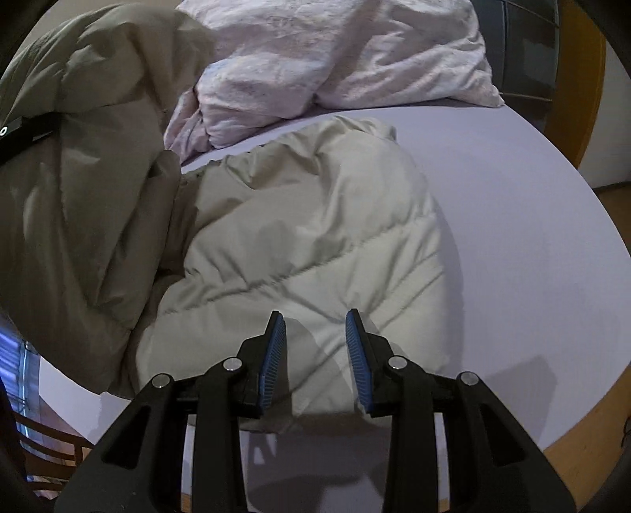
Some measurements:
what depth is point 254,90 at
In centimetres, please. Digits only.
33.5

Let me know whether point 472,204 is farther from the camera than 40 centimetres.
No.

Farther one, point 511,357 or point 213,76?
point 213,76

Which one is more in the foreground, point 181,430 or point 341,215?
point 181,430

How far off is point 260,442 from whoever took this picture, in centimetres? Digits only.
15.1

Measure the straight-line distance from point 341,215 to point 254,90. In centimetres, please. Digits only.
33.5

How far is point 260,442 located from point 472,204, in centimetres? Digits only.
31.0

